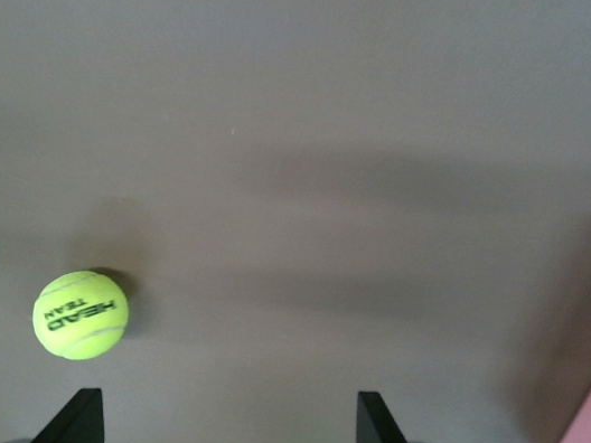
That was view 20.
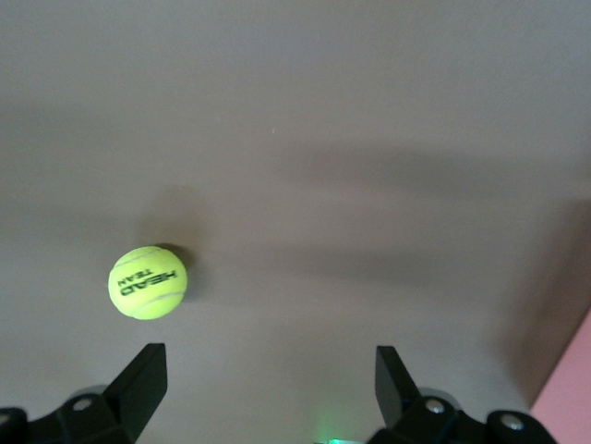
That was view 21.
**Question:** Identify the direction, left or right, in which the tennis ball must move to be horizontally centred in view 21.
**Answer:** Right.

